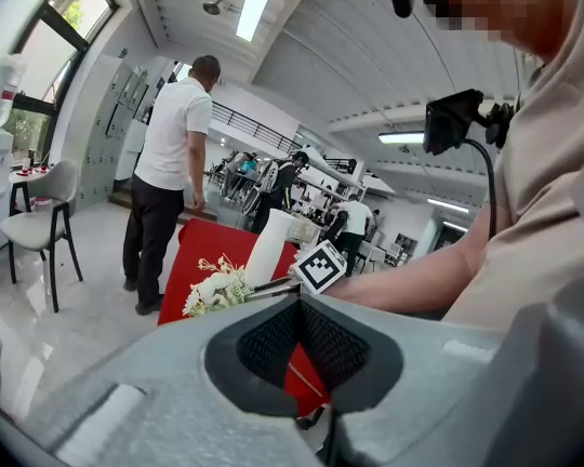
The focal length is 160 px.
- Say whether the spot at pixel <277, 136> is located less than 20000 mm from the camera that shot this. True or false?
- true
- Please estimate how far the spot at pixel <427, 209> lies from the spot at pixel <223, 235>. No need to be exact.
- roughly 6129 mm
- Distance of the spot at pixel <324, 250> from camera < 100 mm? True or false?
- false
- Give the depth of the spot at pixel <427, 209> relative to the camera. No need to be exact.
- roughly 4443 mm
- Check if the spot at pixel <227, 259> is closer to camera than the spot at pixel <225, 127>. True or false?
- true
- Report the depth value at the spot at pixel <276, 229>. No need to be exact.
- roughly 477 mm
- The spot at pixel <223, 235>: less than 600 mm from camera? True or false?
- false
